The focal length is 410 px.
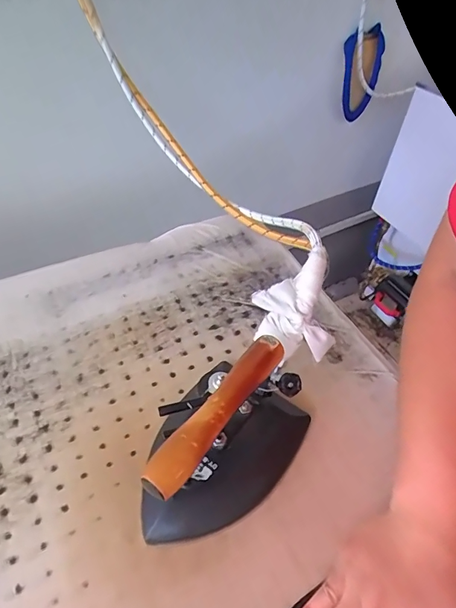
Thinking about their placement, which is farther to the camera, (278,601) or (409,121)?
(409,121)

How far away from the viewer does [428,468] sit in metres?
0.350

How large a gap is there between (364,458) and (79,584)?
0.295 m

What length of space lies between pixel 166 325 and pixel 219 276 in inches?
4.52

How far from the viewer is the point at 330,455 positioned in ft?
1.436

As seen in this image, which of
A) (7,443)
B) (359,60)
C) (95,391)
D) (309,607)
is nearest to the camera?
(309,607)

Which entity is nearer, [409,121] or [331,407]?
[331,407]

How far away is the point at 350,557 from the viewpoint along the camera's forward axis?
1.181 ft

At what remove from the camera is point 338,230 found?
1423 mm

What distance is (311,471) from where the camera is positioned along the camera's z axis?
425 millimetres

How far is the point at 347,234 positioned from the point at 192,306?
1030 millimetres

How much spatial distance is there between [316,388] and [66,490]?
0.287 meters

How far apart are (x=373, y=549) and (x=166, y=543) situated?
18.3 centimetres

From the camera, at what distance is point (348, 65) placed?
3.311 ft

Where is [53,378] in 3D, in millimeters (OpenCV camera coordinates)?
(-204, 87, 482)

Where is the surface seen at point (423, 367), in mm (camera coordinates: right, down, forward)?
(179, 58, 377)

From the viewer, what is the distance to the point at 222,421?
1.130ft

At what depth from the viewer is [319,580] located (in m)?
0.359

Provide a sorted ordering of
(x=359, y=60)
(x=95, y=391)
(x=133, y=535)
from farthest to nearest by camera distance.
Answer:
(x=359, y=60) → (x=95, y=391) → (x=133, y=535)

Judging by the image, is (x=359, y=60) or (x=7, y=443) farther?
(x=359, y=60)

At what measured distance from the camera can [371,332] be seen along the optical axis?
1544mm

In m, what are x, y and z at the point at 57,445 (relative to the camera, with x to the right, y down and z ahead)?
(-0.179, 0.149, 0.433)

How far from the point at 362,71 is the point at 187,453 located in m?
1.069
